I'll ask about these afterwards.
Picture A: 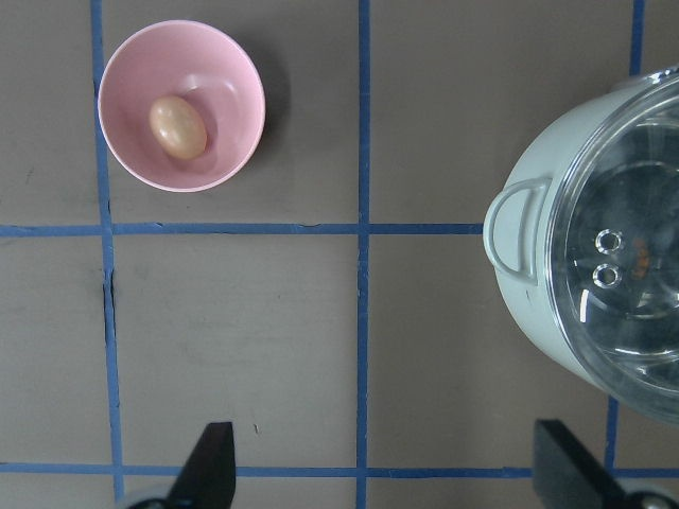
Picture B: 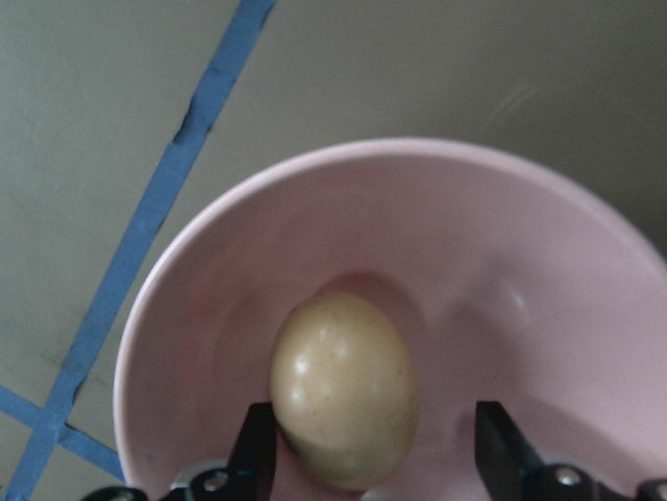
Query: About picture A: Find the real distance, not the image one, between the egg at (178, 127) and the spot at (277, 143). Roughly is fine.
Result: Approximately 0.09 m
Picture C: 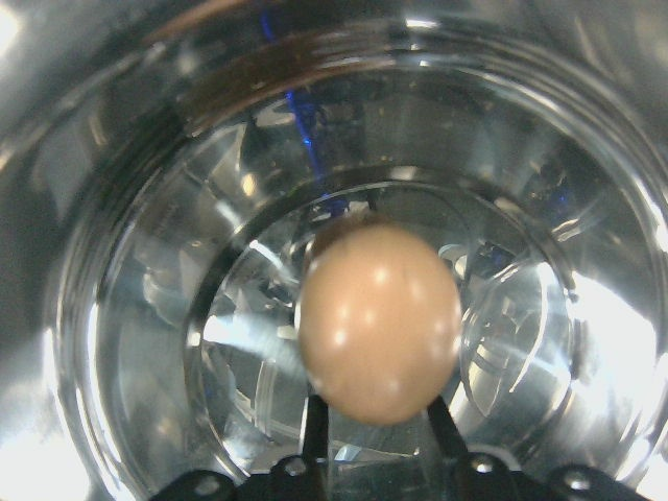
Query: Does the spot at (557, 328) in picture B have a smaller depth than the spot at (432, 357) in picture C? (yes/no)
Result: Yes
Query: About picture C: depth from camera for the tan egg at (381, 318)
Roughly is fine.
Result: Approximately 0.15 m
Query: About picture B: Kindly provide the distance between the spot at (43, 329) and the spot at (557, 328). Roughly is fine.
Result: Approximately 0.17 m
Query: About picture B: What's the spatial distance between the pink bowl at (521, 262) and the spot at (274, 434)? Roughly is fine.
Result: Approximately 0.09 m
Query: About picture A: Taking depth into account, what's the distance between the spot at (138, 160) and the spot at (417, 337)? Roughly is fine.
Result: Approximately 0.29 m
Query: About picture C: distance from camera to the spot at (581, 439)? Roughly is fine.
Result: Approximately 0.24 m
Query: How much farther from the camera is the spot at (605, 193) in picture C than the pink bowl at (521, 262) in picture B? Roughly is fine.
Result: 0.10 m
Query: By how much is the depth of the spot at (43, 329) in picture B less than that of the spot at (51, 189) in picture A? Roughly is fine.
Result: 0.28 m
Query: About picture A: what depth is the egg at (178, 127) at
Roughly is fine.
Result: Approximately 0.41 m
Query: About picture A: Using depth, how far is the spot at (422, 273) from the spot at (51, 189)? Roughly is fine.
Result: Approximately 0.35 m
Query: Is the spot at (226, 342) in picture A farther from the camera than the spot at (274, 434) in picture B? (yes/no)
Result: Yes
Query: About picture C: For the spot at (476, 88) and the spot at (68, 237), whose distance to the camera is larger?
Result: The spot at (68, 237)
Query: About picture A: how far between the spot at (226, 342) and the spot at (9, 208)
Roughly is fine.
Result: Approximately 0.24 m
